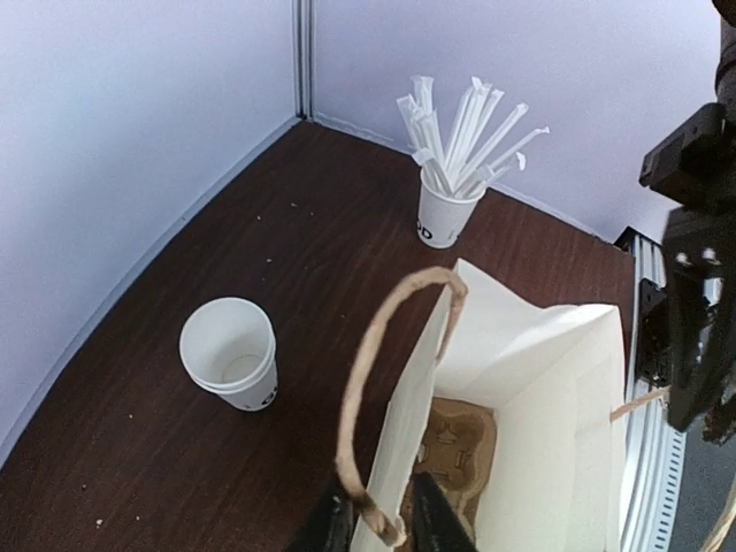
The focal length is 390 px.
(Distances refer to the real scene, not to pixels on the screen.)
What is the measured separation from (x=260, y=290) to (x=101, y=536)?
1.243 feet

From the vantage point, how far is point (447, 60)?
0.566 metres

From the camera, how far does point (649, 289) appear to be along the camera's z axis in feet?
1.827

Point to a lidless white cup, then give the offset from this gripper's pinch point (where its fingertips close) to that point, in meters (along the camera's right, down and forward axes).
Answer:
(230, 350), offset (-0.152, 0.011, 0.282)

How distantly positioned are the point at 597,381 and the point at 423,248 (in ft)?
1.116

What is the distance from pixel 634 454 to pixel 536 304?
0.852 ft

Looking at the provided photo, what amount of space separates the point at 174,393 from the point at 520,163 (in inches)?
18.84

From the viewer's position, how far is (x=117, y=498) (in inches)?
12.94

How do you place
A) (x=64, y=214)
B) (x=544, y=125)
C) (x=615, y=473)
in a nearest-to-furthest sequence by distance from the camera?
(x=615, y=473), (x=64, y=214), (x=544, y=125)

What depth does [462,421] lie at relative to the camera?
40.8 centimetres

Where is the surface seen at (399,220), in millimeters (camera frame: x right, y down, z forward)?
(34, -104, 592)

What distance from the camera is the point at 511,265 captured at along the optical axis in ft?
1.849

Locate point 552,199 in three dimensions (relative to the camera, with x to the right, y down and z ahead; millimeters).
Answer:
(333, -168, 674)

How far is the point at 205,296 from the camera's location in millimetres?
487

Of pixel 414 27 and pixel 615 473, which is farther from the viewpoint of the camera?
pixel 414 27

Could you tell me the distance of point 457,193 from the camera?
18.77 inches

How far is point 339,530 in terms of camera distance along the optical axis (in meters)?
0.068

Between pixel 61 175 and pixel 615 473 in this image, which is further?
pixel 61 175
